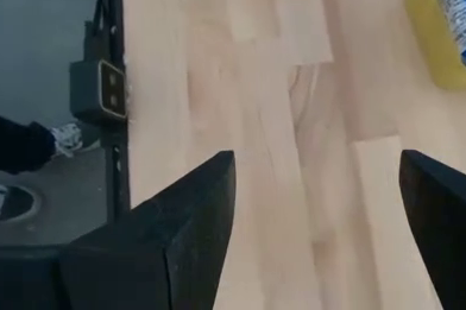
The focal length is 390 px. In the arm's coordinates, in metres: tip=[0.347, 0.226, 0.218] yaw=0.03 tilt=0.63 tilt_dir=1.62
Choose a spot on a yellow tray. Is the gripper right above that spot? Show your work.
Yellow tray: at (439, 49)
Where the gripper would land: (302, 193)
Gap right in the picture ~ 0.119 m
Gap up in the picture ~ 0.119 m
Picture right, in the arm's axes = (cos(yaw), sin(yaw)) = (cos(0.03), sin(0.03)) = (1.000, 0.030)
Picture up, in the arm's axes = (-sin(yaw), cos(yaw)) = (-0.030, 1.000)
Move = gap right * picture right + gap up * picture up = 0.119 * (1.000, 0.030) + 0.119 * (-0.030, 1.000) = (0.115, 0.123) m
New position = tip + move = (0.347, 0.226) + (0.115, 0.123) = (0.462, 0.349) m
Distance to move = sqrt(0.115**2 + 0.123**2) = 0.168 m
Lined up (within 0.02 m)? 0.168 >= 0.02, so no
